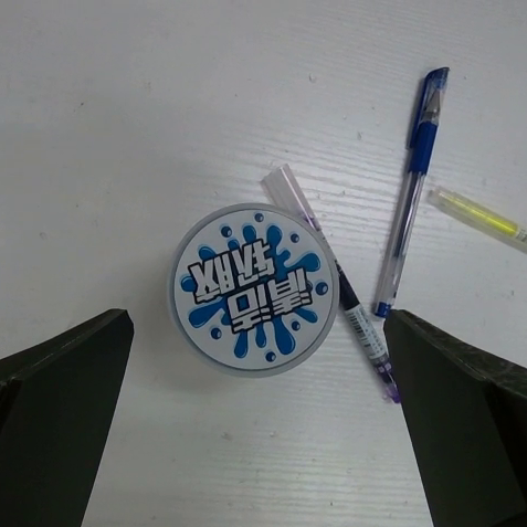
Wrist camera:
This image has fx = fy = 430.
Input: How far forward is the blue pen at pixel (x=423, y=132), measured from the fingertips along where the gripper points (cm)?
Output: Counting only the direction the gripper points, the blue pen at pixel (x=423, y=132) is ahead of the jaw tips by 13.1 cm.
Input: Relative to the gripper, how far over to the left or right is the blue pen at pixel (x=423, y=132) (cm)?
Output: The left-right offset of the blue pen at pixel (x=423, y=132) with respect to the end effector is 9.0 cm right.
